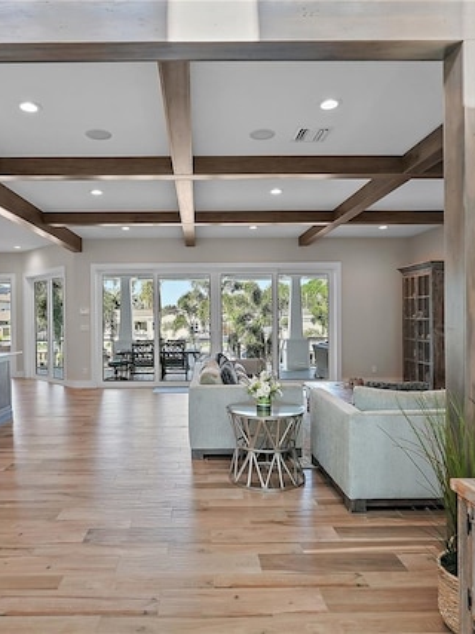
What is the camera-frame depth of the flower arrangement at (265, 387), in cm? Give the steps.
Opposite edges: (252, 376), (268, 404)
True size across the line of sight ≈ 24.2 cm
Size in pixels = √((268 - 252)² + (404 - 376)²) = 32 px
Focal length ≈ 500 px
Depth = focal length · true size / size in pixels = 500 · 24.2 / 32 = 378.1 cm
